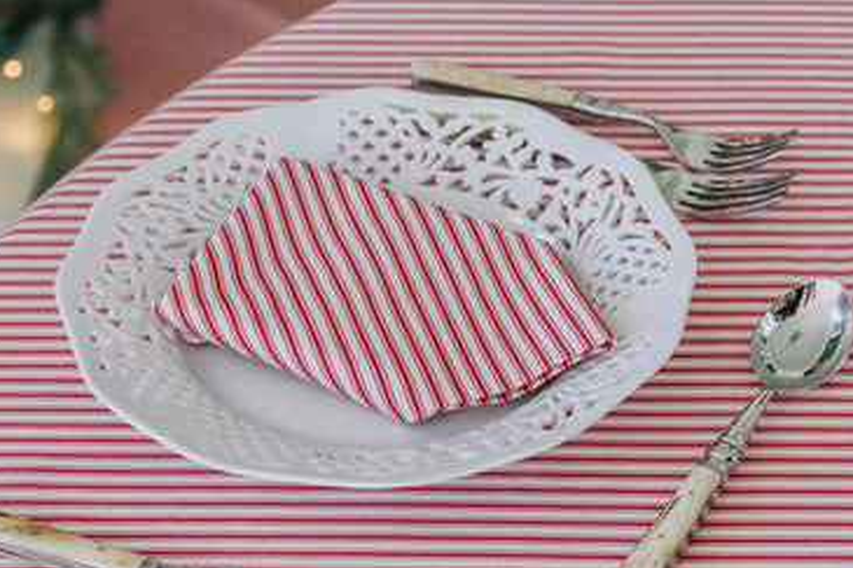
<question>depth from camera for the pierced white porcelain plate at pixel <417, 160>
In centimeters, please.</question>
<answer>122.3</answer>
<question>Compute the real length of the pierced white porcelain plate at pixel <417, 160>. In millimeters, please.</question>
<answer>218</answer>
